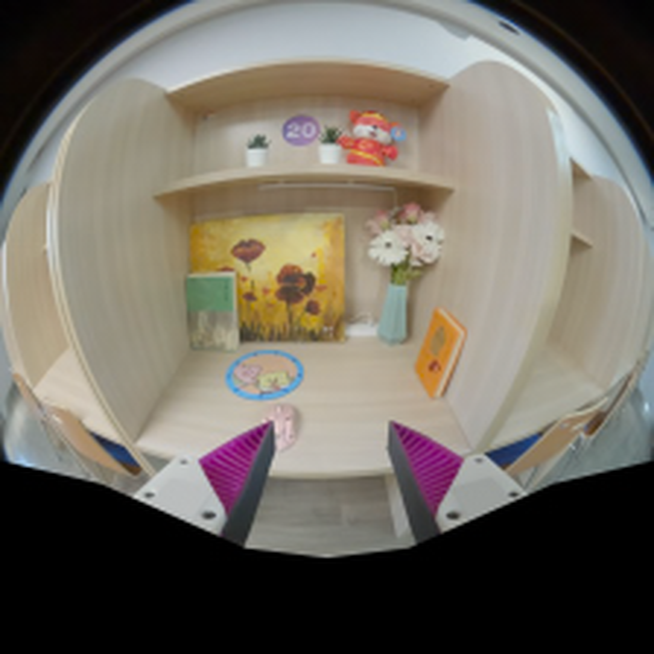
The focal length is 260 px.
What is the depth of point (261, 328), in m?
0.797
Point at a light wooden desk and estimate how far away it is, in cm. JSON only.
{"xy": [351, 404], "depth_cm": 57.9}
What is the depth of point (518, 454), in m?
0.716
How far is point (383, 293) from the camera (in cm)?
86.4
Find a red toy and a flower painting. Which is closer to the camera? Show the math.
Red toy: at (369, 135), depth ≈ 54.2 cm
Flower painting: at (270, 278), depth ≈ 75.5 cm
Depths: 54.2 < 75.5
Closer to the camera: red toy
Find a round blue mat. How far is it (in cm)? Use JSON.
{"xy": [267, 375], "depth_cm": 66.5}
